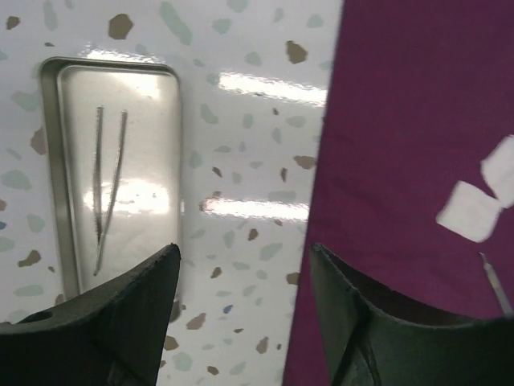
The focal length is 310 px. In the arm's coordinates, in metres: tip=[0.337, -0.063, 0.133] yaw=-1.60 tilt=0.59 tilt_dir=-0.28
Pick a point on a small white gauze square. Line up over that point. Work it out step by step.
Small white gauze square: at (470, 213)
Going straight down, the gripper lands at: (226, 186)
Error right in the image ≈ 0.251 m
Error up in the image ≈ -0.038 m
Image right, in the arm's axes = (cos(yaw), sin(yaw)) = (cos(-1.60), sin(-1.60)) = (-0.029, -1.000)
Image up, in the arm's axes = (-sin(yaw), cos(yaw)) = (1.000, -0.029)
Move = error right · image right + error up · image up = 0.251 · (-0.029, -1.000) + (-0.038) · (1.000, -0.029) = (-0.045, -0.250) m
Target = tip + move = (0.337, -0.063) + (-0.045, -0.250) = (0.292, -0.313) m
Distance to move = √((-0.045)² + (-0.250)²) = 0.254 m
Lined up already (within 0.02 m)? 0.254 ≥ 0.02, so no
